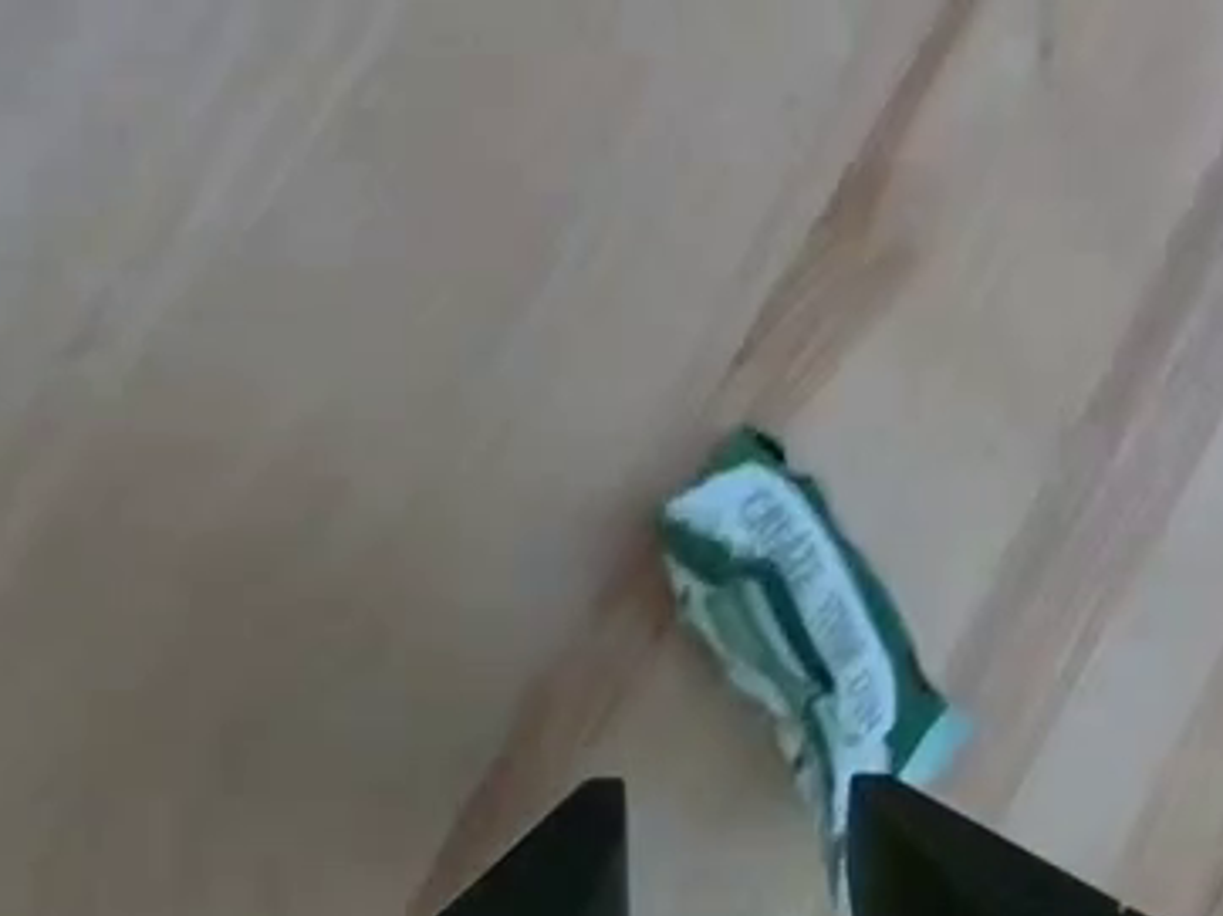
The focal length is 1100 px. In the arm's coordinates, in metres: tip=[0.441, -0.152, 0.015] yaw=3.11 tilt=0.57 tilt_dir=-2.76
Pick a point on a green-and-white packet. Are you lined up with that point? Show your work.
Green-and-white packet: pixel (782, 596)
Where the gripper would land: (664, 781)
Error right in the picture: about 0.009 m
Error up in the picture: about 0.020 m
Picture right, in the arm's axes = (cos(yaw), sin(yaw)) = (cos(3.11), sin(3.11)) = (-1.000, 0.032)
Picture up, in the arm's axes = (-sin(yaw), cos(yaw)) = (-0.032, -1.000)
Move = error right * picture right + error up * picture up = 0.009 * (-1.000, 0.032) + 0.020 * (-0.032, -1.000) = (-0.010, -0.020) m
Target = tip + move = (0.441, -0.152) + (-0.010, -0.020) = (0.431, -0.172) m
Distance to move = sqrt((-0.010)^2 + (-0.020)^2) = 0.022 m
Lined up (within 0.02 m)? 0.022 >= 0.02, so no
